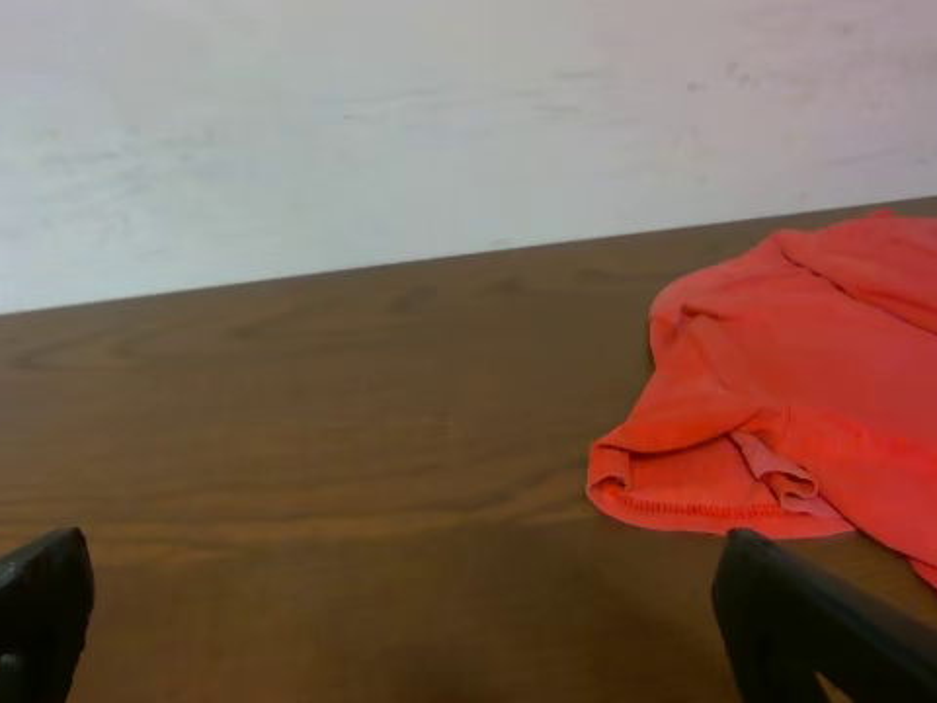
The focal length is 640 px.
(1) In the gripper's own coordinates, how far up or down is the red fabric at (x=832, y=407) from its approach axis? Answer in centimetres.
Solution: 9.5 cm down
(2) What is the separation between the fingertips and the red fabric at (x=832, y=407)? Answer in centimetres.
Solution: 32.9 cm
